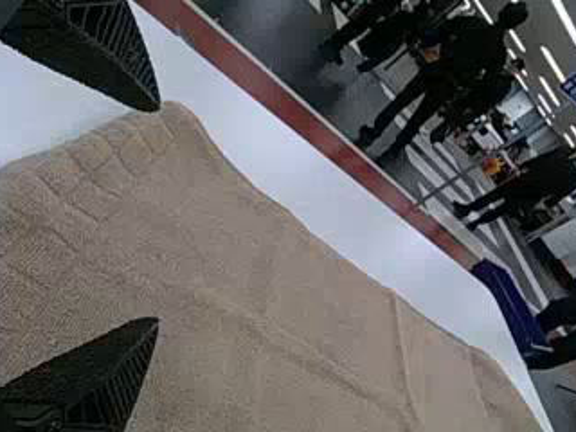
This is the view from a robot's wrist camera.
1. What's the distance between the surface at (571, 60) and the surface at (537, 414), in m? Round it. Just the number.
6.80
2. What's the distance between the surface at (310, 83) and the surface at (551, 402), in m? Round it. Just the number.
3.60
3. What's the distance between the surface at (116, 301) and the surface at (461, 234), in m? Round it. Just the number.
4.50
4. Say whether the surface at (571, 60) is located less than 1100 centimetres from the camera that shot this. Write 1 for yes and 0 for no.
1
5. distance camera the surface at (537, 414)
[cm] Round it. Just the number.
64
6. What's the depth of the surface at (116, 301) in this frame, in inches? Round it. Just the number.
10
